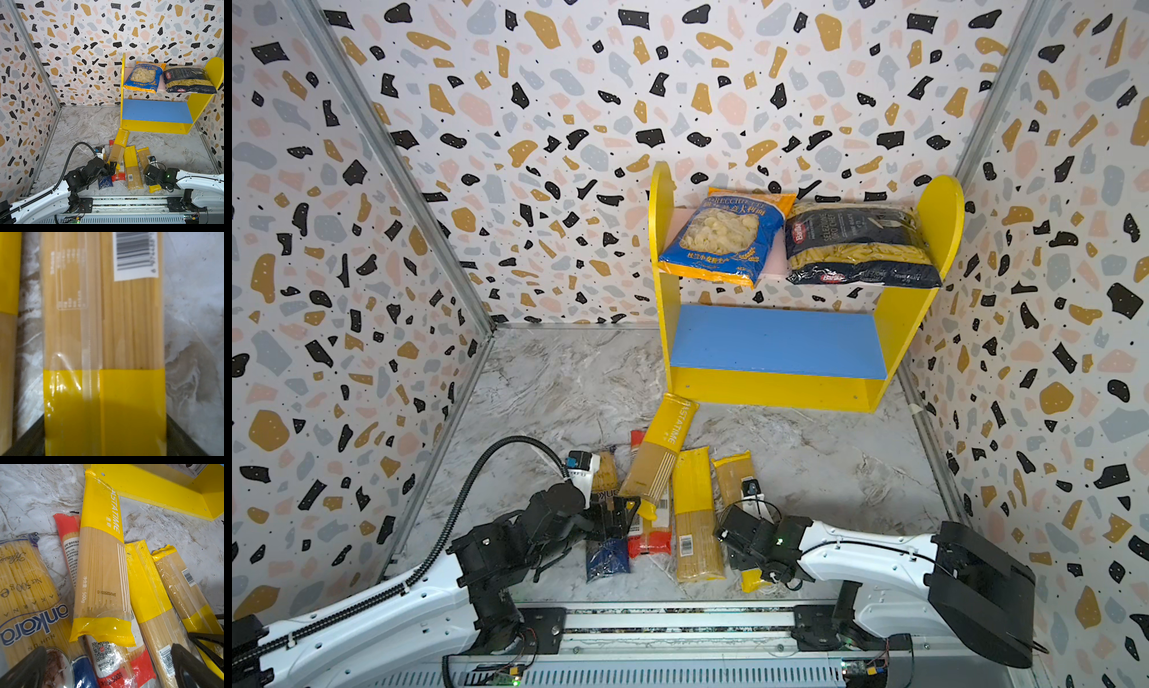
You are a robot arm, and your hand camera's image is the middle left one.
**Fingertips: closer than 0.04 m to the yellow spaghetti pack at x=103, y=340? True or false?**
false

